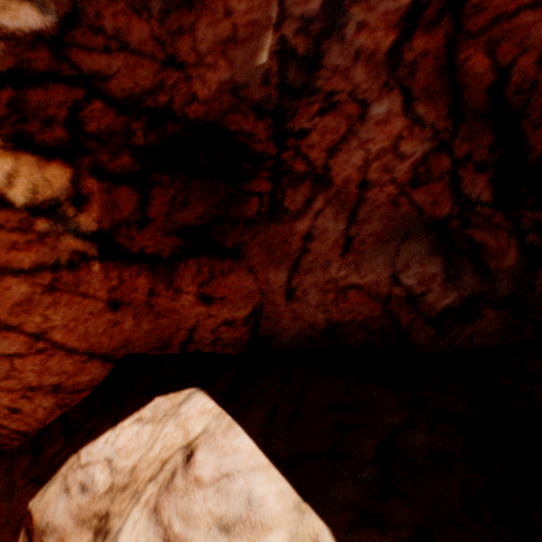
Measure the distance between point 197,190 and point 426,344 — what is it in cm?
353

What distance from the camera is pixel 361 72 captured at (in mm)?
4227

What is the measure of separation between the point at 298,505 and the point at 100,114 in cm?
446

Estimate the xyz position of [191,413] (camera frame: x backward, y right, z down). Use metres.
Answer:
(-4.27, -0.94, 1.69)

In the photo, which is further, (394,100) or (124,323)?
(124,323)

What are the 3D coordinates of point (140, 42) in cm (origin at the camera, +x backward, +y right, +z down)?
(-426, -142, -244)

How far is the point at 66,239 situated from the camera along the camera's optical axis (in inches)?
164

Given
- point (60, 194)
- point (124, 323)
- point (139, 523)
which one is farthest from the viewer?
point (124, 323)

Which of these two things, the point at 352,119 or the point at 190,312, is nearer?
the point at 352,119

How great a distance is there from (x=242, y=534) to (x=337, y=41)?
4.86 metres

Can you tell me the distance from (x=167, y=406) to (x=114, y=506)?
117 centimetres

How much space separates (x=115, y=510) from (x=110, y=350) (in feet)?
6.62

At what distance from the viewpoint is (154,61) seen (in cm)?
430

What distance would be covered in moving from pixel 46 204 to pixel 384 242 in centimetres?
376

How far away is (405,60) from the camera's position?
13.8 ft

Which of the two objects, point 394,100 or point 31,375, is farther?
point 31,375

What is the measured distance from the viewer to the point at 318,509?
9.76ft

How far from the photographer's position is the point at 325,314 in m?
4.72

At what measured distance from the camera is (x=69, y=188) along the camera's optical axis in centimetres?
413

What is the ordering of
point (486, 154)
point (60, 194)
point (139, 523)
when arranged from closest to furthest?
point (139, 523) → point (60, 194) → point (486, 154)

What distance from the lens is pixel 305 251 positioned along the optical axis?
4621 mm

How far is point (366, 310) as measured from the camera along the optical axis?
4.62 m

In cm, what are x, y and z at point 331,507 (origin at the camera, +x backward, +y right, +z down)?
(-298, 50, 198)
